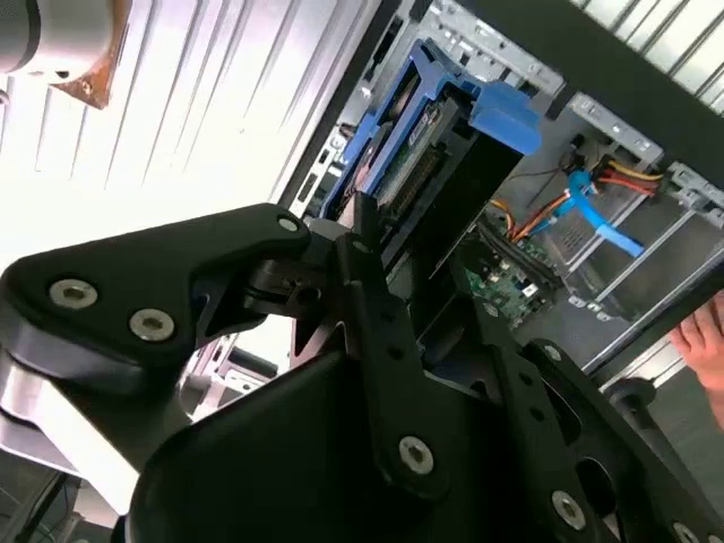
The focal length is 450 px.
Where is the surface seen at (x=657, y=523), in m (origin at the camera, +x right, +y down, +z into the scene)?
(0.054, 0.046, 0.080)

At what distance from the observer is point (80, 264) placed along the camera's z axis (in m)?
0.07

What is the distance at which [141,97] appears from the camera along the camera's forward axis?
17.45 inches

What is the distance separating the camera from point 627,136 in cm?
38.9

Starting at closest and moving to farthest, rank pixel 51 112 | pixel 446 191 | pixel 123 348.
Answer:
1. pixel 123 348
2. pixel 446 191
3. pixel 51 112

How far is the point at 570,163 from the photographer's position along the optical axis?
43.8 centimetres

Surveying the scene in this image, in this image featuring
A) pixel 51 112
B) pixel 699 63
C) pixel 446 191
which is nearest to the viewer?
pixel 446 191

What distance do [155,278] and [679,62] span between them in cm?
47.3

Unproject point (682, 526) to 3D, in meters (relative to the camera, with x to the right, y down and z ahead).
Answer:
(0.059, 0.047, 0.081)

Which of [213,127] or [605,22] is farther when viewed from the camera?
[213,127]

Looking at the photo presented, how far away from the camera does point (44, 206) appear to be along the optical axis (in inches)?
20.10

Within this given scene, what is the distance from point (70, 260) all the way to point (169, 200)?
0.47 m

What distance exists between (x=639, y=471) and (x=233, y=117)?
44.8 cm

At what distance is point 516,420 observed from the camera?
0.269ft

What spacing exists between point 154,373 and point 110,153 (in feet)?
1.62

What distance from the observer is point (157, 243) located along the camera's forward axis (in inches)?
3.32

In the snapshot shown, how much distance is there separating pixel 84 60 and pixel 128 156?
0.334 ft

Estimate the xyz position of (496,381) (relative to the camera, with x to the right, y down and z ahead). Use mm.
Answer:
(28, 24, 93)

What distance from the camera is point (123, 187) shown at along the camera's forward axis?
1.625 ft

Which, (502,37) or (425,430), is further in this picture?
(502,37)

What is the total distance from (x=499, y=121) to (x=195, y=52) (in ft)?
1.30

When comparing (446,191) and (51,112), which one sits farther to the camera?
(51,112)

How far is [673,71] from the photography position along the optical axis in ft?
1.27
